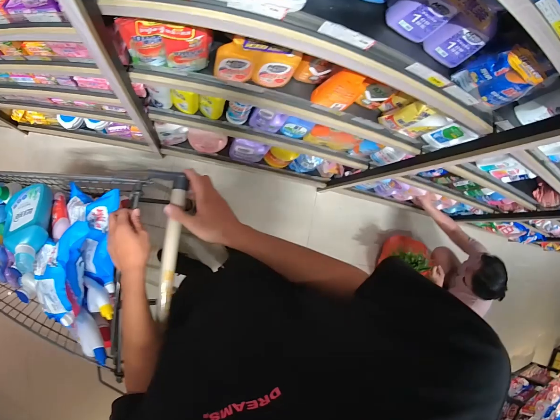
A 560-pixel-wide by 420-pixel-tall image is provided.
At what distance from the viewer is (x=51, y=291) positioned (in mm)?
500

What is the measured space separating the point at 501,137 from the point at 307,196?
3.569 ft

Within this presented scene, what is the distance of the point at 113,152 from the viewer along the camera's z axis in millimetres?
1352

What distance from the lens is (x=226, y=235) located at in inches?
19.73

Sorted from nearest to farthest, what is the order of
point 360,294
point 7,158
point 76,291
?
point 360,294
point 76,291
point 7,158

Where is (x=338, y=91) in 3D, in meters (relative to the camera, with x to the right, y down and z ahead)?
(0.146, -0.279, 0.647)

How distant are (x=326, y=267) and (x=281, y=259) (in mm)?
78

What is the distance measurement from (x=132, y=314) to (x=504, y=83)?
84.3cm

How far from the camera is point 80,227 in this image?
1.806ft

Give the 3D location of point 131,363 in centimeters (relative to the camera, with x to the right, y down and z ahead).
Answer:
(-23.3, 25.8, 38.2)

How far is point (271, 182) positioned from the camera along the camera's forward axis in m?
1.567

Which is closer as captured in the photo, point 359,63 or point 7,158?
point 359,63

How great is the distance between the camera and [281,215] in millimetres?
1645

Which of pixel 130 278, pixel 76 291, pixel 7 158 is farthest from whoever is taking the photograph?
pixel 7 158

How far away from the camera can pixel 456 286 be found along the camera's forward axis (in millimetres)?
1354

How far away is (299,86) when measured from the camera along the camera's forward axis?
2.389ft

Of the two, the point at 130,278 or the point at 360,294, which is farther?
the point at 130,278

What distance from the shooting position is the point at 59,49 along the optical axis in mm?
498

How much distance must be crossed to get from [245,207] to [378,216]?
88.7 cm

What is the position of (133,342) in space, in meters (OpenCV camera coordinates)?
(-0.232, 0.223, 0.398)

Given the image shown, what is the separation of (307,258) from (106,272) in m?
0.502

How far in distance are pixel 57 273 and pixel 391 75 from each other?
0.819m

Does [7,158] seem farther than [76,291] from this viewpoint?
Yes
